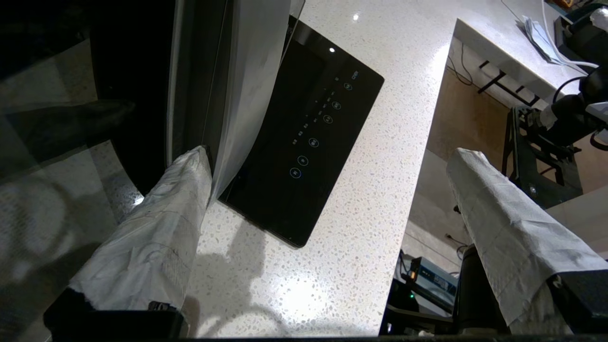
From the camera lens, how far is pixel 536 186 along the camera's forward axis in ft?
1.790

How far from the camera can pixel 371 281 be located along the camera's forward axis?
0.304m

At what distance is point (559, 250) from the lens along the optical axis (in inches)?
2.87

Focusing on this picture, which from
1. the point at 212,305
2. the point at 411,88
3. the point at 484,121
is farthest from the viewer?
the point at 484,121

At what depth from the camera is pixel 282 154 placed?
33.3 centimetres

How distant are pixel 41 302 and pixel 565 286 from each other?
280 mm

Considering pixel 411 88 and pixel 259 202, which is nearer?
pixel 259 202

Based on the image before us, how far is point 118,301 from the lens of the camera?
0.215ft

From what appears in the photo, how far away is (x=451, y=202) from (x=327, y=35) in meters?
1.372

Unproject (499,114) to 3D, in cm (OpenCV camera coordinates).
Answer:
(137.3, -42.9, 214.0)

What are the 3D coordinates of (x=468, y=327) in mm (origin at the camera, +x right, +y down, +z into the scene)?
(282, 261, 523)

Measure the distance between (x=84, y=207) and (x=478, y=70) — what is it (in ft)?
8.425

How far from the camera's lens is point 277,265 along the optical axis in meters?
0.277

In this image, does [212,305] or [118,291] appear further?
[212,305]

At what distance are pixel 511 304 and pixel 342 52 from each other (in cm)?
43.5

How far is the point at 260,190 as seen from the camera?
0.990 ft

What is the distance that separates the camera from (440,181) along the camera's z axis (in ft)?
5.344
